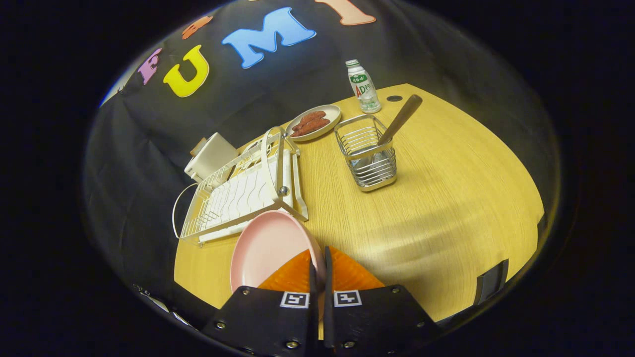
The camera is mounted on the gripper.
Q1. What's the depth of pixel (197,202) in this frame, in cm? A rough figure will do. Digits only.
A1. 58

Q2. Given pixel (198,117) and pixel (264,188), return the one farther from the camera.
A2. pixel (198,117)

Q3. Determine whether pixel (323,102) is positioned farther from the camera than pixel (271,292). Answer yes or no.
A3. yes

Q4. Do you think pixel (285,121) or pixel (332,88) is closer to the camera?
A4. pixel (332,88)

